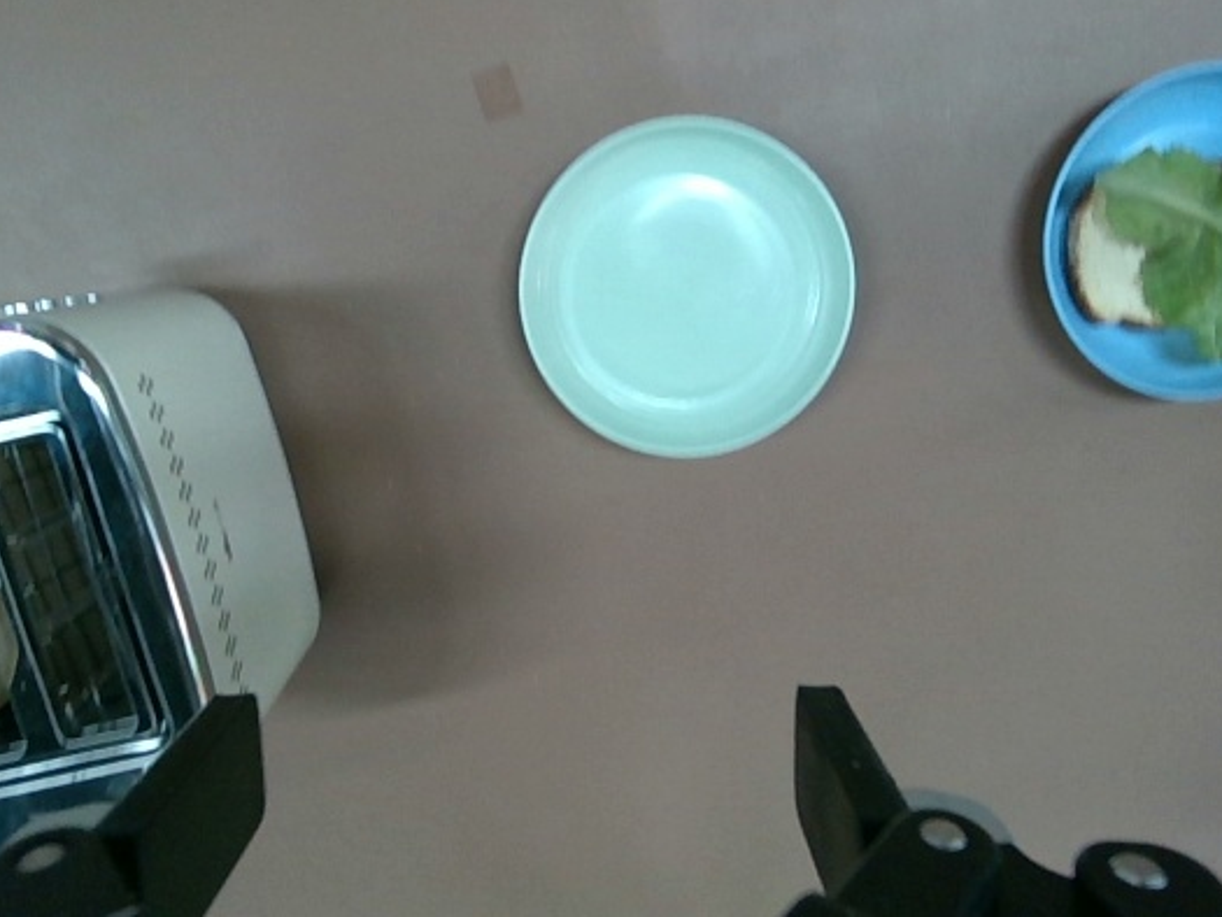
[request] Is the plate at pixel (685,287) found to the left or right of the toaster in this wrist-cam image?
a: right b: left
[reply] a
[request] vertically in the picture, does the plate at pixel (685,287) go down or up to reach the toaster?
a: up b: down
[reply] b
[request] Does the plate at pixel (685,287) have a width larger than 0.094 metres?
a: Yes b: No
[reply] a
